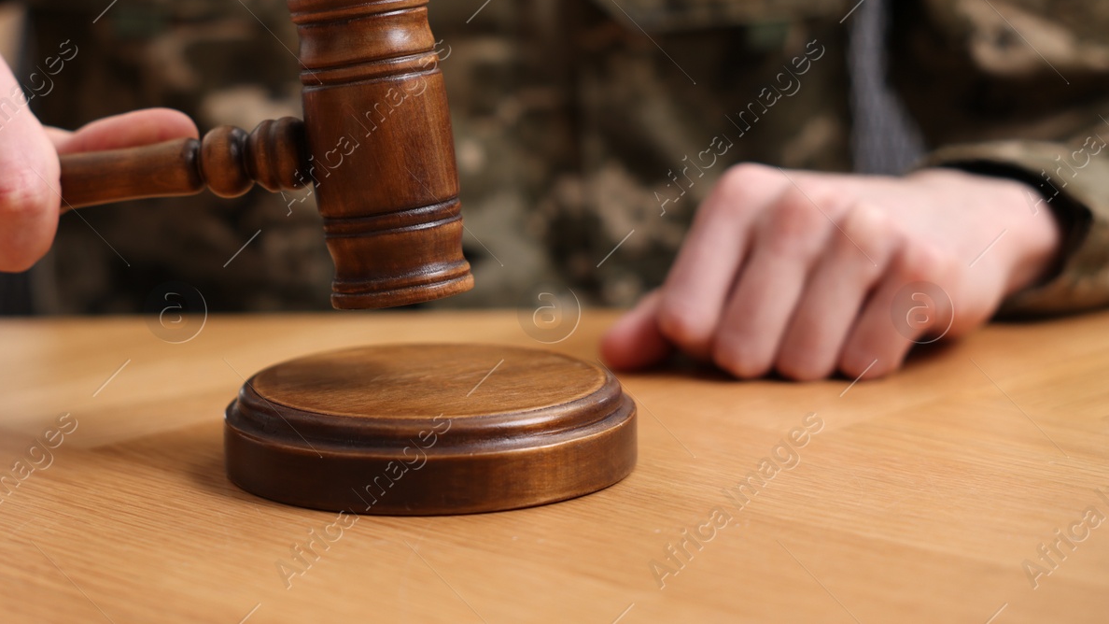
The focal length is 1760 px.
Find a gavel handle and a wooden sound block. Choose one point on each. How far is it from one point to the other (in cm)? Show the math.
Gavel handle: pixel (172, 168), depth ≈ 48.4 cm
Wooden sound block: pixel (428, 430), depth ≈ 42.8 cm
Offset in the image plane ≈ 9.3 cm
Depth offset = 48.4 - 42.8 = 5.6 cm
Distance = √(offset in the image plane² + depth offset²) = √(9.3² + 5.6²) = 10.9 cm
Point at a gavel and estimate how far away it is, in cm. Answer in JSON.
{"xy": [329, 150], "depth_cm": 46.8}
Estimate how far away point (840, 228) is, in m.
0.55
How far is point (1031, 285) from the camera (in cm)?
63.1
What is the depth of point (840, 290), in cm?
54.3
